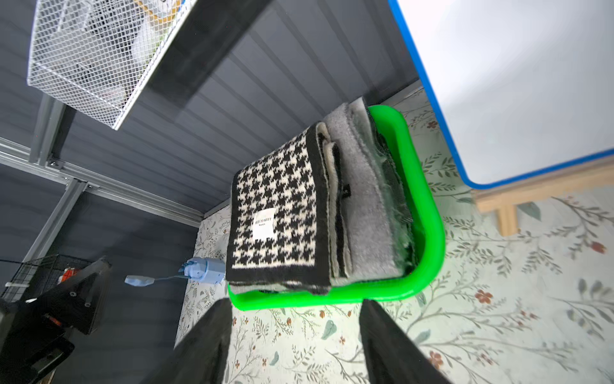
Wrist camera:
The spot at pixel (154,335) is more remote from the camera than the spot at pixel (477,228) by thirty-six centimetres.
Measured from the camera, the closer of the spot at pixel (509,239) and the spot at pixel (445,118) is the spot at pixel (445,118).
From the lens, the spot at pixel (258,156) is about fifty-nine centimetres away.
Of the spot at pixel (95,343) and the green basket at pixel (429,215), the one with the larger depth is the spot at pixel (95,343).
The distance from the camera to the spot at pixel (530,92) is fifteen centimetres.
The real-world distance between the green basket at pixel (429,215) and the spot at pixel (154,335) is approximately eighty-one centimetres.
